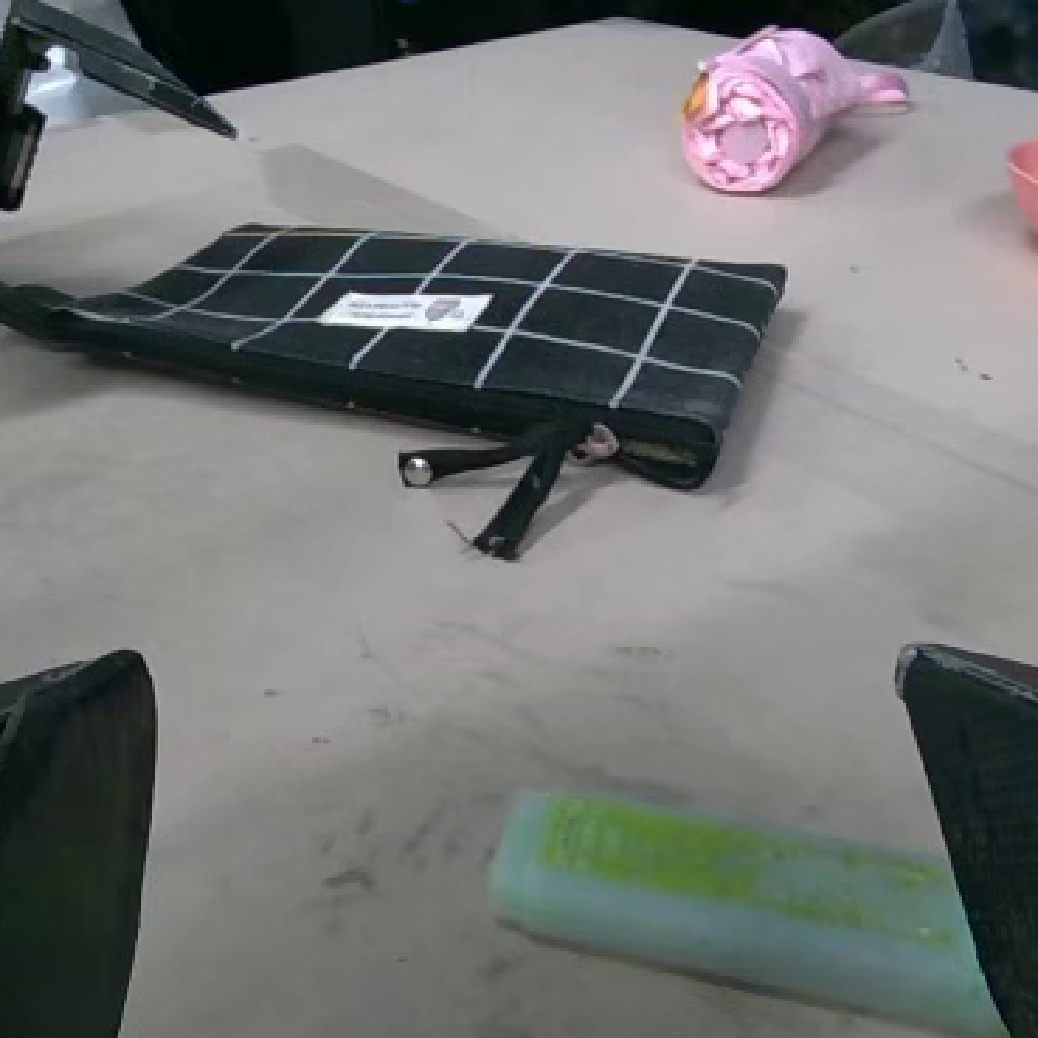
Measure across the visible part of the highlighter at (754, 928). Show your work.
Physical span: about 2.6 cm
Edge pixels: (742, 984), (778, 828)
Span in the image = sqrt((778 - 742)^2 + (984 - 828)^2) = 160 px
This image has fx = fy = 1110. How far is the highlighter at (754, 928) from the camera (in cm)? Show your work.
Distance from the camera = focal length * physical span / span in the image = 1110 * 2.6 / 160 = 18.0 cm
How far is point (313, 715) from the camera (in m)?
0.227
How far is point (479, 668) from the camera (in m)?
0.237
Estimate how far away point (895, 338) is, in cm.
35.9
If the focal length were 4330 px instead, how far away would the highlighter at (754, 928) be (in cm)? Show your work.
Distance from the camera = focal length * physical span / span in the image = 4330 * 2.6 / 160 = 70.4 cm
